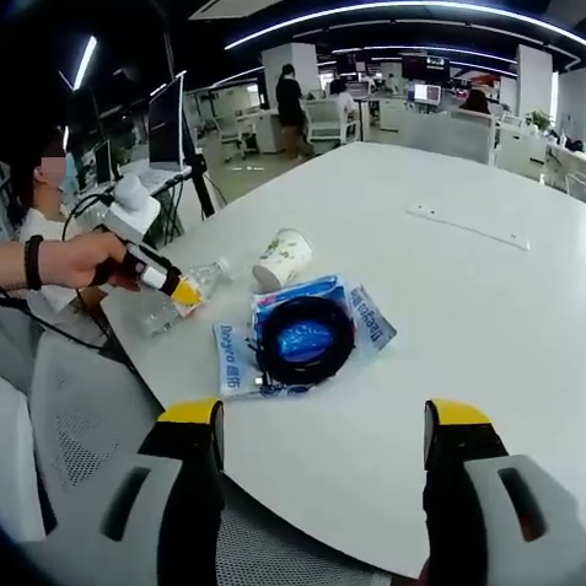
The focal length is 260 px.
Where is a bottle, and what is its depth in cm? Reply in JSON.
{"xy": [176, 301], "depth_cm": 33.2}
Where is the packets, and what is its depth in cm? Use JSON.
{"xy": [305, 338], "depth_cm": 30.1}
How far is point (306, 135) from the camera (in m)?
2.779
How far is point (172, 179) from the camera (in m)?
0.494
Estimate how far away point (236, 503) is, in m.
0.177
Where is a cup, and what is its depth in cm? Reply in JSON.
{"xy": [283, 258], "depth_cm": 36.5}
